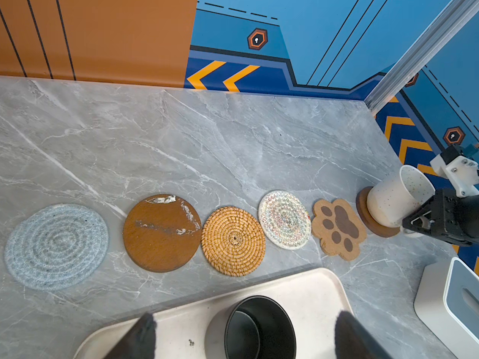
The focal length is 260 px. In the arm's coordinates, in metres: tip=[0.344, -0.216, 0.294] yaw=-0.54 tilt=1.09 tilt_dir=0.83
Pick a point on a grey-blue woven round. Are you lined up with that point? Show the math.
Grey-blue woven round: at (57, 245)
Going straight down, the gripper lands at: (163, 356)
Offset right in the picture ≈ -0.149 m
Offset up in the picture ≈ 0.110 m
Picture right, in the arm's axes = (cos(yaw), sin(yaw)) = (cos(-0.54), sin(-0.54)) = (0.858, -0.514)
Picture up, in the arm's axes = (-sin(yaw), cos(yaw)) = (0.514, 0.858)
Move = offset right · picture right + offset up · picture up = -0.149 · (0.858, -0.514) + 0.110 · (0.514, 0.858) = (-0.071, 0.171) m
Goal = tip + move = (0.344, -0.216) + (-0.071, 0.171) = (0.273, -0.045) m
Distance to move = √((-0.071)² + 0.171²) = 0.185 m
Lined up (within 0.02 m)? 0.185 ≥ 0.02, so no
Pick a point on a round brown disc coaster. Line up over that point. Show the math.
Round brown disc coaster: at (163, 229)
Going straight down, the gripper lands at: (163, 356)
Offset right in the picture ≈ -0.025 m
Offset up in the picture ≈ 0.146 m
Picture right, in the arm's axes = (cos(yaw), sin(yaw)) = (cos(-0.54), sin(-0.54)) = (0.858, -0.514)
Picture up, in the arm's axes = (-sin(yaw), cos(yaw)) = (0.514, 0.858)
Move = offset right · picture right + offset up · picture up = -0.025 · (0.858, -0.514) + 0.146 · (0.514, 0.858) = (0.054, 0.138) m
Goal = tip + move = (0.344, -0.216) + (0.054, 0.138) = (0.398, -0.078) m
Distance to move = √(0.054² + 0.138²) = 0.148 m
Lined up before the move (within 0.02 m)? 0.148 ≥ 0.02, so no
